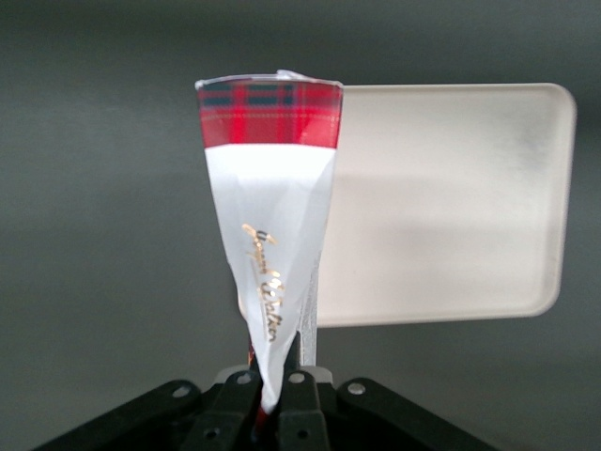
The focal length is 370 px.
- Can you measure the surface at (x=501, y=288) to the surface at (x=451, y=179)? Report lengths in cm. Answer in JSON.
- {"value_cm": 15.0}
- I need to know if the pale cream tray at pixel (x=451, y=208) is closer than 67 cm to the camera. Answer in JSON.
- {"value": true}
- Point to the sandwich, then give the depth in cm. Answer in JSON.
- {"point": null, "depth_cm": null}
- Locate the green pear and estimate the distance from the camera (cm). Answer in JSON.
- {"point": null, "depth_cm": null}
- What's the distance to the surface at (x=192, y=303) from the camera position? Report lengths in cm. Answer in JSON.
- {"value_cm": 42.6}
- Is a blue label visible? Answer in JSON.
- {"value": false}
